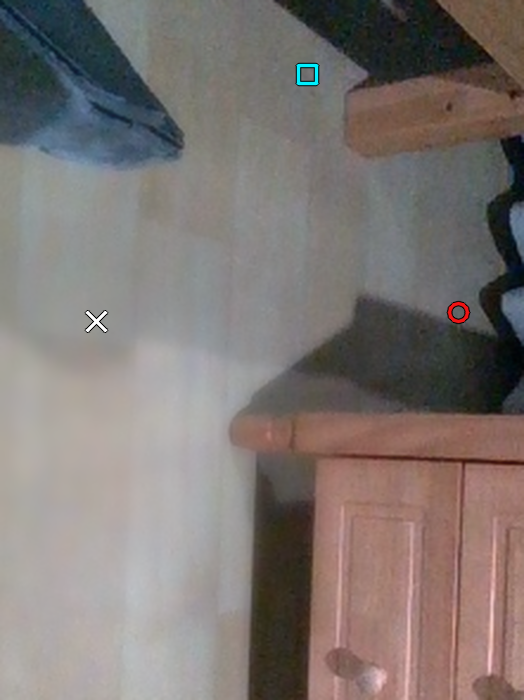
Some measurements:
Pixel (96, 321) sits 30.2 inches from the camera.
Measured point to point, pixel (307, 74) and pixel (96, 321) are 15.7 inches apart.
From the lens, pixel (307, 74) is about 39.8 inches away.
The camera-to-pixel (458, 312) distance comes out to 51.0 inches.
